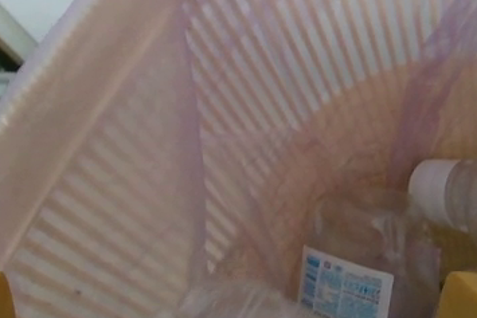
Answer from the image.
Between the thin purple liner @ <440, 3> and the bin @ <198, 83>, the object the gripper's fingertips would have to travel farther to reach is the thin purple liner.
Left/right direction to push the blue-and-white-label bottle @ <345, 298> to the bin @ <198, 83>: left.
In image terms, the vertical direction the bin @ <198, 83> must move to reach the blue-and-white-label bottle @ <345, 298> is down.
